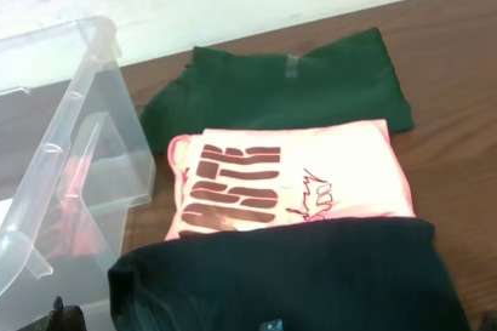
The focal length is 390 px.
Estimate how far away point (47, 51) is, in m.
0.313
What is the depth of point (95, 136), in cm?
25.9
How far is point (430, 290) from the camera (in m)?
0.202
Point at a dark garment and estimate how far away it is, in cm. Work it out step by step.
Position in the image: (330, 87)
Edge pixels: (146, 106), (397, 79)
Span in the image = sqrt((397 - 146)^2 + (106 - 79)^2) = 252 px
Actual span: about 26.9 cm
Distance from the camera = focal length * actual span / span in the image = 390 * 26.9 / 252 = 41.6 cm
